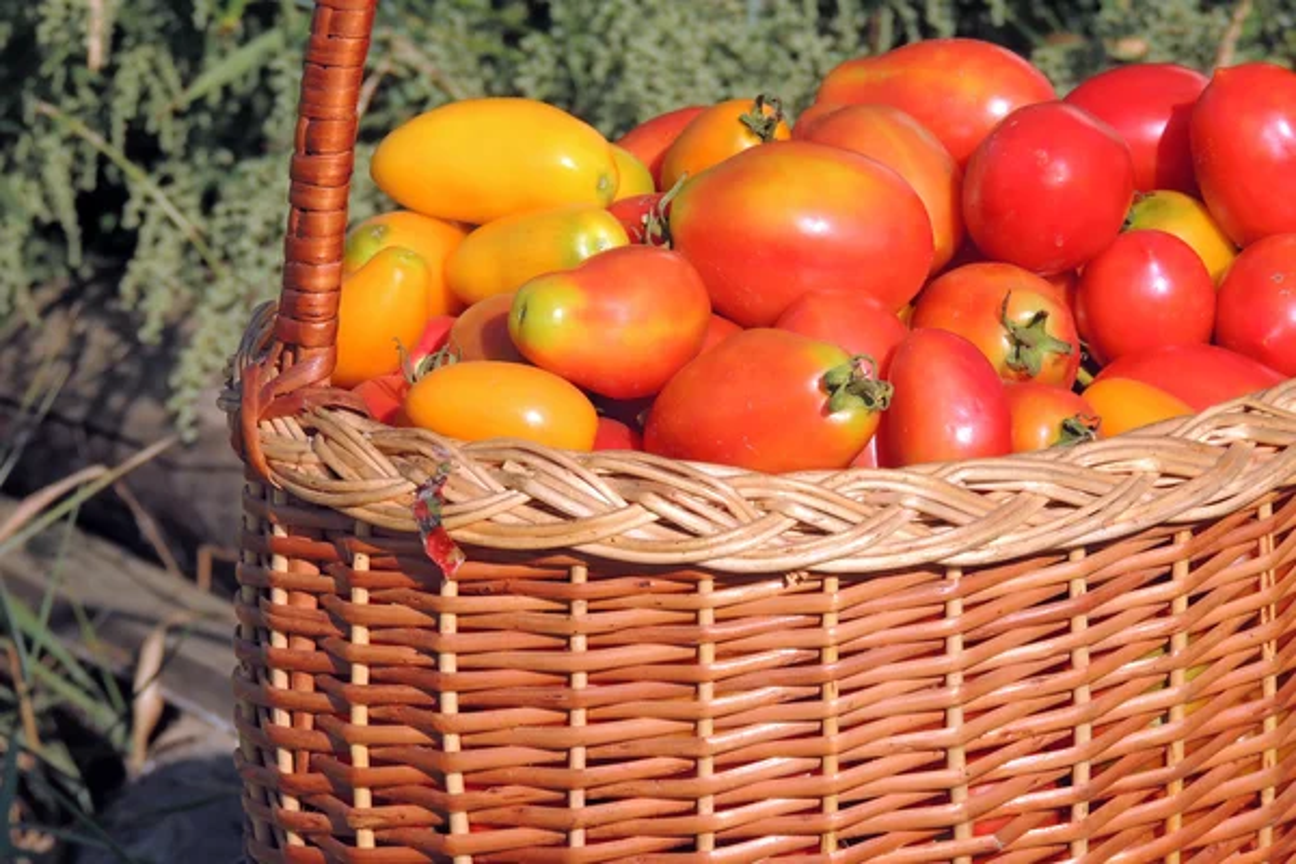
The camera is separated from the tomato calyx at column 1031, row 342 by 760 mm.
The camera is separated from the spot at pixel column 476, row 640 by 669 mm.
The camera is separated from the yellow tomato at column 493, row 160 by 814 mm.
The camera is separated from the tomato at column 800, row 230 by 751 mm.
